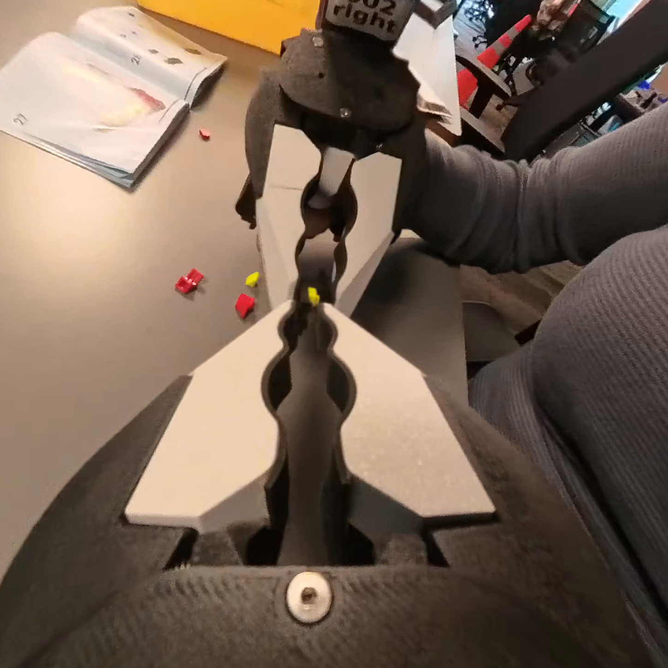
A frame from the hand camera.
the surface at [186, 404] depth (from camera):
8.4 cm
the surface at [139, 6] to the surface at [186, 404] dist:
51.4 cm
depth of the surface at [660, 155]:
29.4 cm
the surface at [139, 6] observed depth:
39.7 cm
